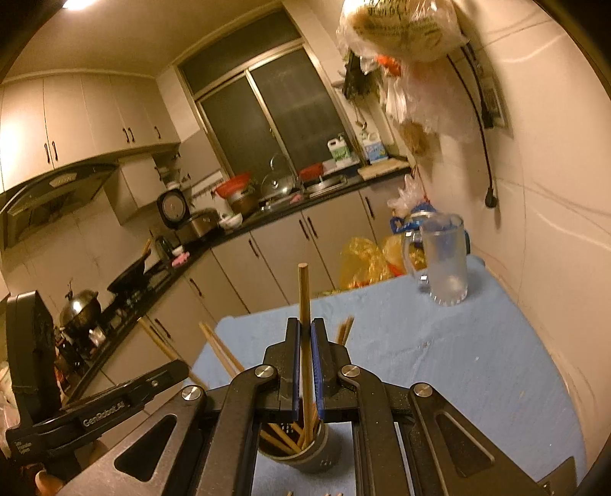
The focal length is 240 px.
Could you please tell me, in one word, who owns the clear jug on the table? Unknown
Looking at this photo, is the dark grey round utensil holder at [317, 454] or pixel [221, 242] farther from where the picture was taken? Pixel [221, 242]
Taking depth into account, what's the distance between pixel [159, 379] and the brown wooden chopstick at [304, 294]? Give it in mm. 140 mm
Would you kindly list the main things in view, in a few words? Gripper, wooden sticks, cup, clear jug, blue table, plastic bags, cabinets, pots, window.
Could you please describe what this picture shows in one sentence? A black gripper holds a wooden stick above a cup of similar sticks on a blue table, with a kitchen of pale cabinets, a dark counter and a window behind it.
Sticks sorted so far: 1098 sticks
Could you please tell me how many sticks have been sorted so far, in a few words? 1098 sticks
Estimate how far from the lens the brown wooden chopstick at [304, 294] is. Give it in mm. 116 mm
